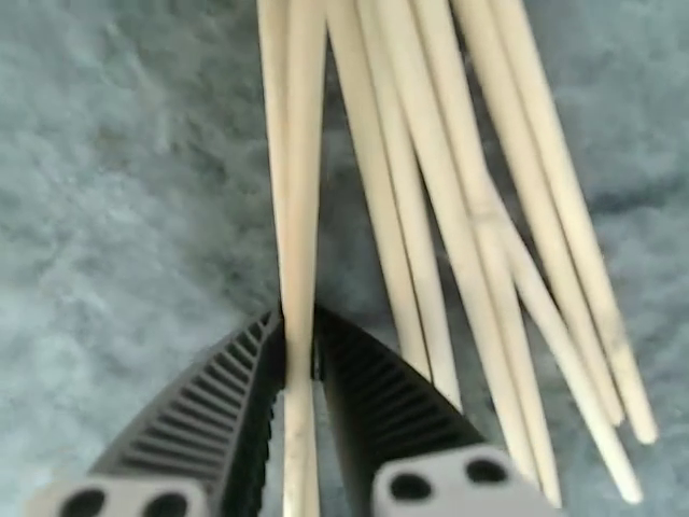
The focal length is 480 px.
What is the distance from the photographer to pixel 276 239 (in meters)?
0.107

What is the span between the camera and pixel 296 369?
0.114 m

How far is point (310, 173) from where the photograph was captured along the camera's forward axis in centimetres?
9.7

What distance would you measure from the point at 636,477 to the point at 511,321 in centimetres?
6.7

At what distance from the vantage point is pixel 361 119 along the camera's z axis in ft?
0.311

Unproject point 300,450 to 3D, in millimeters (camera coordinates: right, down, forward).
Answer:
(-10, 47, 121)

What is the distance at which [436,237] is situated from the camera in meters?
0.107

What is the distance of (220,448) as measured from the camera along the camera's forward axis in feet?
0.268

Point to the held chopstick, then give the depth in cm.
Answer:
(303, 162), 9.5 cm

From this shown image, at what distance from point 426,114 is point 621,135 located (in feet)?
0.138

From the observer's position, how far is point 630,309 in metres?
0.115

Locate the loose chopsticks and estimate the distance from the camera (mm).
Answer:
[463, 215], 100 mm

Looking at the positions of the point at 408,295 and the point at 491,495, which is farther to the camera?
the point at 408,295

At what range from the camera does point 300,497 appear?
127 mm

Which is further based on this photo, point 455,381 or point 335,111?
point 455,381

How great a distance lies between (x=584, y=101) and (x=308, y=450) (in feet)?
0.333

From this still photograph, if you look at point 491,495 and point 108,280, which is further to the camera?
point 108,280

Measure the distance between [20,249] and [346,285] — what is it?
0.072 meters

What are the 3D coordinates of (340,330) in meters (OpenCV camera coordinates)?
(0.000, 0.016, 0.110)
